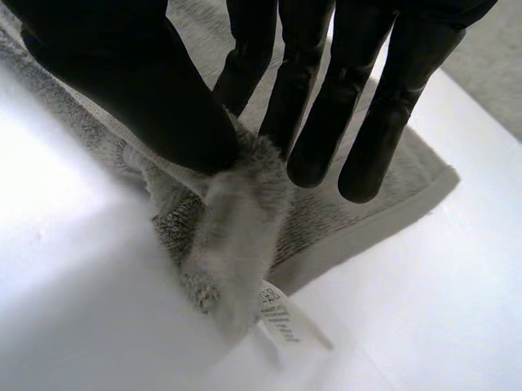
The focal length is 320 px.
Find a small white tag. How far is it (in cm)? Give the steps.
Pixel: (289, 326)
Endpoints: (273, 338), (301, 311)
Size in pixels = √((301 − 273)² + (338 − 311)²) = 39 px
Physical size ≈ 2.1 cm
Distance = focal length × physical size ÷ size in pixels = 320 × 2.1 ÷ 39 = 17.2 cm
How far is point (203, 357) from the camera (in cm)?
14.5
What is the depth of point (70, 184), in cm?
15.7
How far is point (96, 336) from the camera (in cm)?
13.3
